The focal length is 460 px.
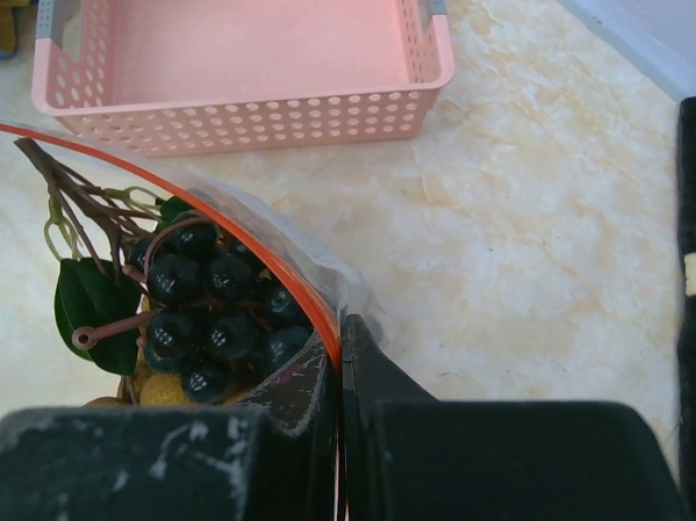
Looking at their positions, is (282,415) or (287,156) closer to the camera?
(282,415)

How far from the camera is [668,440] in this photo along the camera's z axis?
0.34 metres

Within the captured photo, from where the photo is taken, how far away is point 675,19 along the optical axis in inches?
16.37

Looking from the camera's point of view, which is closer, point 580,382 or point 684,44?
point 580,382

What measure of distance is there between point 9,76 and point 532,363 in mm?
514

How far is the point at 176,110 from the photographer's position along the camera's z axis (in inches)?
12.57

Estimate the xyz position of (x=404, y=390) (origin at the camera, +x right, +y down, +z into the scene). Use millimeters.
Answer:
(11, 24, 85)

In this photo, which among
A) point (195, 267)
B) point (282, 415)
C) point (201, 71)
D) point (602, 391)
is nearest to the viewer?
point (282, 415)

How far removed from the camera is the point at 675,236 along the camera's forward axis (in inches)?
15.02

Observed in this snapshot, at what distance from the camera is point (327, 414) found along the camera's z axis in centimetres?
7.2

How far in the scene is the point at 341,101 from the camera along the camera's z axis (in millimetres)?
329

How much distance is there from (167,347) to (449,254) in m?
0.26

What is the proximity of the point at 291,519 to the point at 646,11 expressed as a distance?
1.816 ft

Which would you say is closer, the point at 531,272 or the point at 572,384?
the point at 572,384

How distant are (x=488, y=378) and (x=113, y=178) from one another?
346 millimetres

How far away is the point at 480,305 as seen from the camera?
0.36 meters

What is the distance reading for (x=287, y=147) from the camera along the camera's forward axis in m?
0.40

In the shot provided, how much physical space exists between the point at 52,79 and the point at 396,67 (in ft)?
0.91

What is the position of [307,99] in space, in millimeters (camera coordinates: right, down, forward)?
(-28, -113, 319)

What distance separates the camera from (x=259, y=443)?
0.03 meters

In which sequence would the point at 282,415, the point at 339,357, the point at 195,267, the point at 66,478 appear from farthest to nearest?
the point at 195,267 > the point at 339,357 > the point at 282,415 > the point at 66,478

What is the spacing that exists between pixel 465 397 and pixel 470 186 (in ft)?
0.57

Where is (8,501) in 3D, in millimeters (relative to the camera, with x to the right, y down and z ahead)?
(-22, 16, 30)
